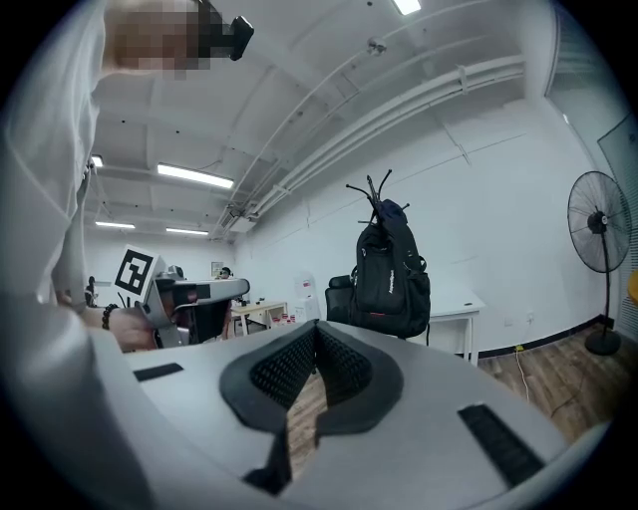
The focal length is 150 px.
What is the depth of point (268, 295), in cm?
353.9
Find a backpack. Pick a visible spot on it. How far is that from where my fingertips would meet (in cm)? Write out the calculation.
Where the fingertips would meet: at (310, 322), depth: about 10.7 cm
Backpack: at (391, 296), depth: about 53.3 cm
Ahead = object depth - fingertip depth = 53.3 - 10.7 = 42.6 cm
Right of the fingertips: about 28.2 cm
Down from the fingertips: about 11.9 cm
Total distance = sqrt(ahead^2 + right^2 + down^2) = sqrt(42.6^2 + 28.2^2 + 11.9^2) = 52.5 cm
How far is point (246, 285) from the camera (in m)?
0.199
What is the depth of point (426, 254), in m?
1.433
